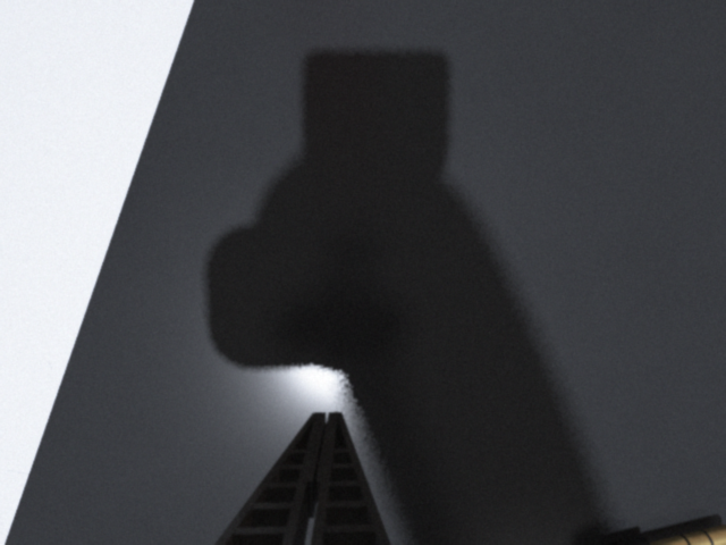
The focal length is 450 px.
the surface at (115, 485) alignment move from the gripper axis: left: 3.1 inches, then down: 1.5 inches
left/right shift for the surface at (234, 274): left: 1.4 inches
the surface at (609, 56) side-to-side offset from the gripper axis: right: 3.7 inches
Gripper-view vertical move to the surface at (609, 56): up
